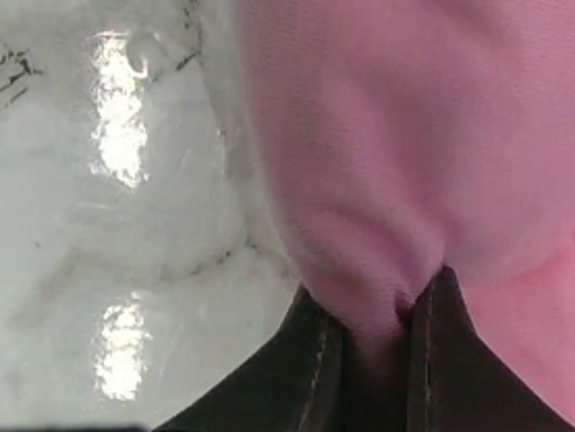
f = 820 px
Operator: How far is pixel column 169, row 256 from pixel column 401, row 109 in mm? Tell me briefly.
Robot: About 81 mm.
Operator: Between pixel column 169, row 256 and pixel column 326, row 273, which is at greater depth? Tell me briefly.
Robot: Pixel column 169, row 256.
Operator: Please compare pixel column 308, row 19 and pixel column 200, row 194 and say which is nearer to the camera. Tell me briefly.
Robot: Going with pixel column 308, row 19.
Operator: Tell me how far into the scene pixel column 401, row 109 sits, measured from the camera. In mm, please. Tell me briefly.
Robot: Around 116 mm.
